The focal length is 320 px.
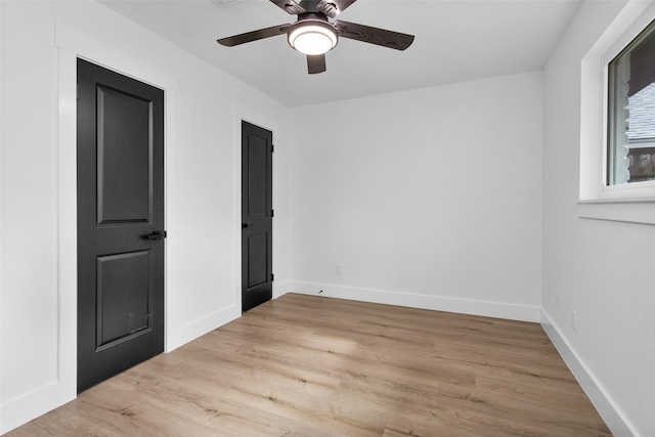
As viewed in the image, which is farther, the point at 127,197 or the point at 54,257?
the point at 127,197

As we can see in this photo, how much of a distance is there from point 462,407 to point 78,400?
2.39 metres

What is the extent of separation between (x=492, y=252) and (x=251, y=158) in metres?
2.97

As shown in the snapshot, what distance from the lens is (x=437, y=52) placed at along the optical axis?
291cm

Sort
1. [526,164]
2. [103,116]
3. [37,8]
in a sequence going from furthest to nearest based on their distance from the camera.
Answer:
[526,164], [103,116], [37,8]

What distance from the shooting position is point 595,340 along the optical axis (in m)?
1.96

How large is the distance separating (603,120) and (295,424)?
108 inches

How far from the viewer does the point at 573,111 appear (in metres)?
2.36

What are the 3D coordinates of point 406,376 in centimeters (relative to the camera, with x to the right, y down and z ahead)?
(57, 114, 229)

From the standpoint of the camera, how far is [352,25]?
1729mm

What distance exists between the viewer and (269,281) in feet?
13.7

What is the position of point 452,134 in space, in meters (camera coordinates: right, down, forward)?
(1.45, -0.97, 3.68)

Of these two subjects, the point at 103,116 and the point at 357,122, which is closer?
the point at 103,116

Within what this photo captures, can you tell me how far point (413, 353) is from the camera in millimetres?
2652

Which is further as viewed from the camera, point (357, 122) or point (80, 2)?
point (357, 122)

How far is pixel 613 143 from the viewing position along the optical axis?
2.04 metres

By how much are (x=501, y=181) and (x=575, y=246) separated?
1.32 m

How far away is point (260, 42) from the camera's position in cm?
270

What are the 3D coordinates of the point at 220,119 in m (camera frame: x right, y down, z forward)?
(-1.10, -1.02, 3.26)

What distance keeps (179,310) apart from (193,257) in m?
0.48

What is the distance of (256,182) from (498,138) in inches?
111

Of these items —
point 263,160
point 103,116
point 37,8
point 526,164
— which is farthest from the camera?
point 263,160

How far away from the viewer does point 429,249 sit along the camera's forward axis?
150 inches
